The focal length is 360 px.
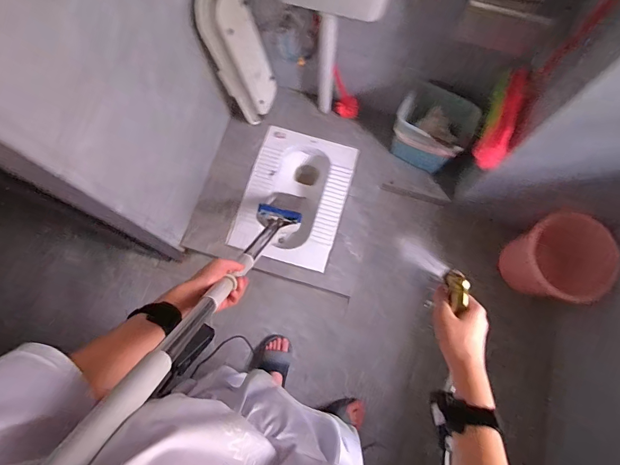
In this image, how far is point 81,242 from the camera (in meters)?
1.344

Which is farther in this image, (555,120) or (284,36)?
(284,36)

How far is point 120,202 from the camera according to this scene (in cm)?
103.5

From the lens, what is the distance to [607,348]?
119.5 centimetres

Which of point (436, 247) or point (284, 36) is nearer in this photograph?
point (284, 36)

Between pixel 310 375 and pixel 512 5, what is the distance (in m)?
1.324

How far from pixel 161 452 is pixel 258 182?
1269 millimetres

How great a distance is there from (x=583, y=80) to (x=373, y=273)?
0.906 m

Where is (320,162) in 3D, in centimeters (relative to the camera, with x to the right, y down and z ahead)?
(5.0, -32.2, 164.0)

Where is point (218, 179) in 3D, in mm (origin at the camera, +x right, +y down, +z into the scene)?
(-386, -224, 1501)

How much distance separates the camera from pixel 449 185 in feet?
4.650

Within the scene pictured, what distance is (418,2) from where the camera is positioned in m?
1.046

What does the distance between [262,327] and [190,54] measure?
3.263 ft

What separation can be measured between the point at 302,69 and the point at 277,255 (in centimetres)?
73.2

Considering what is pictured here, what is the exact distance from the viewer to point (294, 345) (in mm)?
1409

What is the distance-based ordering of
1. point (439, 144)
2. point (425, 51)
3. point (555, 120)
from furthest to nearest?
point (439, 144) > point (425, 51) > point (555, 120)

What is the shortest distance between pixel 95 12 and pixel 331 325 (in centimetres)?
120.4

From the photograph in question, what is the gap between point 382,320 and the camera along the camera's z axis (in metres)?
1.425

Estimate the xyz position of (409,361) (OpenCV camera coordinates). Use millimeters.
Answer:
(377, 489, 1354)

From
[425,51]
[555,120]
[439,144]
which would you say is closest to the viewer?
[555,120]

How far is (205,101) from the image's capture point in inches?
50.62

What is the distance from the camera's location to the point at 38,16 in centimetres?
63.7

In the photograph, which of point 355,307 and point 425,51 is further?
point 355,307
